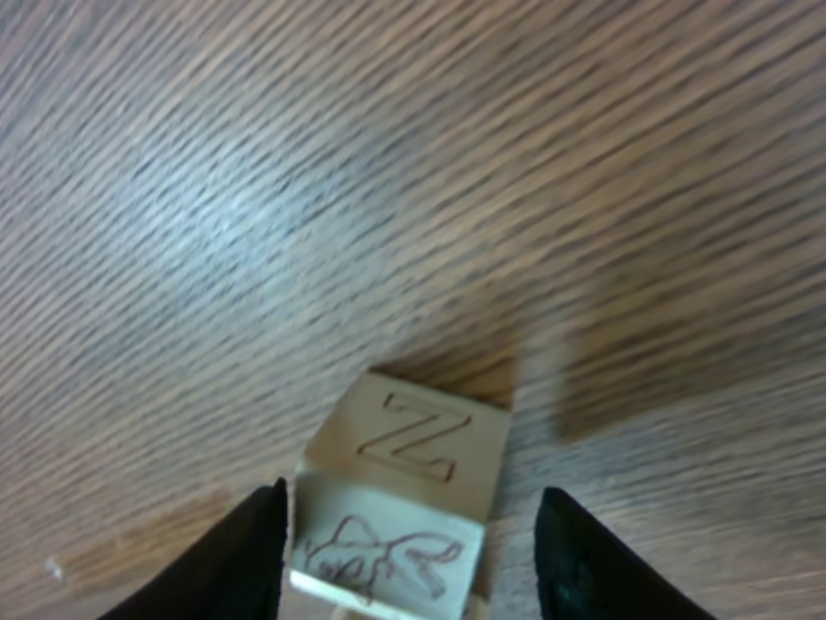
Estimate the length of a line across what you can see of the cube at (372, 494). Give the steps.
Real span ≈ 3.1 cm
Endpoints: (296, 475), (484, 523)
Span in the image = √((484 - 296)² + (523 - 475)²) = 194 px
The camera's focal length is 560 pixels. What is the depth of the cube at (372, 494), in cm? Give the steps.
Depth = focal length · real span / span in the image = 560 · 3.1 / 194 = 8.9 cm
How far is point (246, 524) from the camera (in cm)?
7.7
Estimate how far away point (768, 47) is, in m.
0.073
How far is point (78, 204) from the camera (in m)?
0.116
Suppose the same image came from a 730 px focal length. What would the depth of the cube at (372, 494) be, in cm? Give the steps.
Depth = focal length · real span / span in the image = 730 · 3.1 / 194 = 11.7 cm
